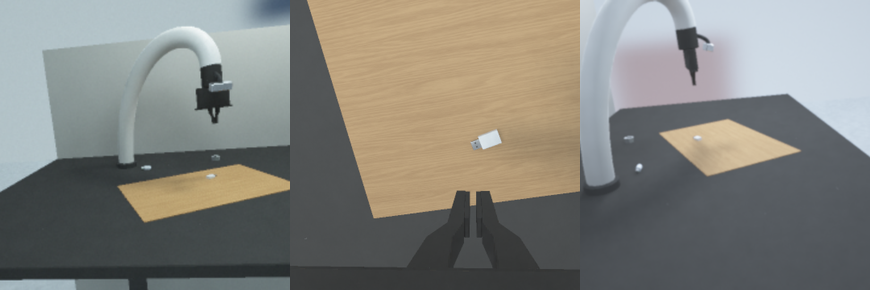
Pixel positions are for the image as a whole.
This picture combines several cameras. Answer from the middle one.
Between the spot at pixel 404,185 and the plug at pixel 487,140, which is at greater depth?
spot at pixel 404,185
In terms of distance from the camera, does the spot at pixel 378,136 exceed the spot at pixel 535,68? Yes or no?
yes
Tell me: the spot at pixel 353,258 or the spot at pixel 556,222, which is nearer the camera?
spot at pixel 556,222
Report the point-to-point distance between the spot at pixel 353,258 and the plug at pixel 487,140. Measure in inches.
11.3
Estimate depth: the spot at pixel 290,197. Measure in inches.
15.0
